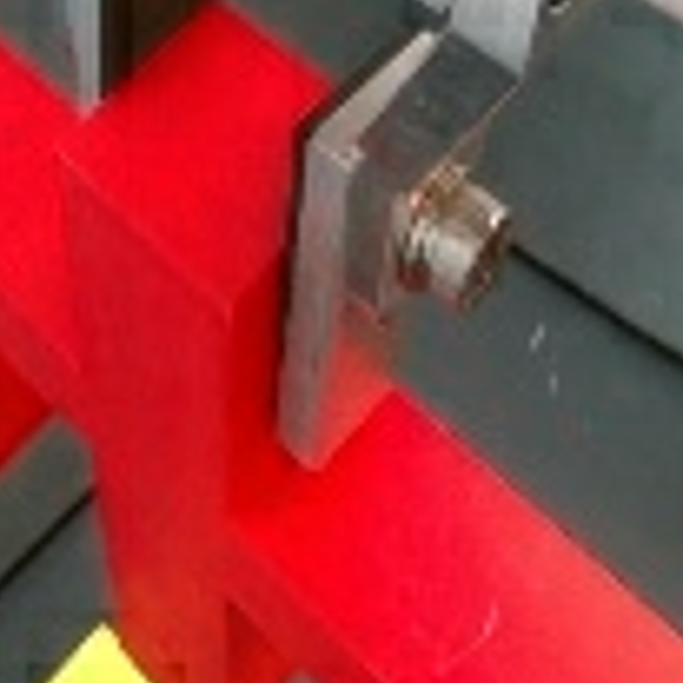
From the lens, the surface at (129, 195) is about 0.128 m away.
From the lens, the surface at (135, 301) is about 0.133 m away.
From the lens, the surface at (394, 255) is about 0.116 m away.
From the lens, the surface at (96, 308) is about 0.141 m away.
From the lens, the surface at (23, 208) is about 0.172 m away.
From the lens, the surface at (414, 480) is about 0.151 m away.
